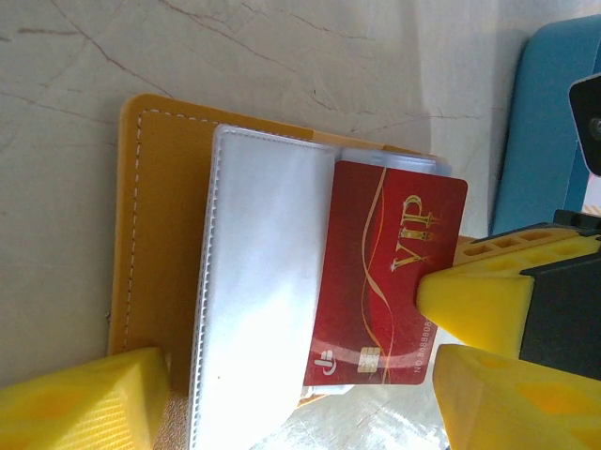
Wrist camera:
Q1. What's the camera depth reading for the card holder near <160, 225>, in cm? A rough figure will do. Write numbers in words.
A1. Eight centimetres.

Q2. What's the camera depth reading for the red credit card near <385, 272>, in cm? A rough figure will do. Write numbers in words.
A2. Fourteen centimetres.

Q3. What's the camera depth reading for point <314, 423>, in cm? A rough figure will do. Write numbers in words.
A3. Sixteen centimetres.

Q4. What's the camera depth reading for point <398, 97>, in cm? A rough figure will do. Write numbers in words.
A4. Sixteen centimetres.

